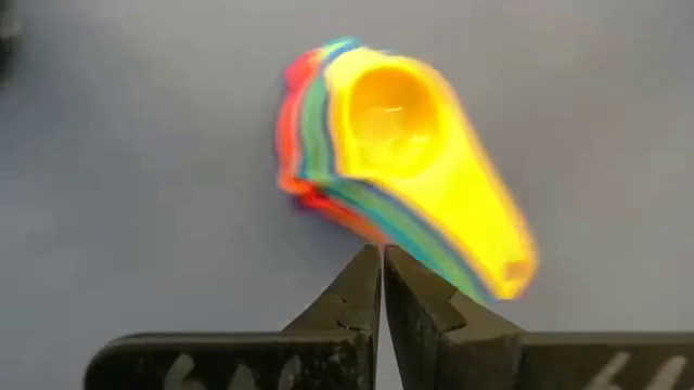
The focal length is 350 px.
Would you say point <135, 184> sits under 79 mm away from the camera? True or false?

False

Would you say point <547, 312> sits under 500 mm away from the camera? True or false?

True

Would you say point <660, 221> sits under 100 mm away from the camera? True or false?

False

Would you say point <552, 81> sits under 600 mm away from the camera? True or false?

True

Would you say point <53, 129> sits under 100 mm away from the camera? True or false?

False

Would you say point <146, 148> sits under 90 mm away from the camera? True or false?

False

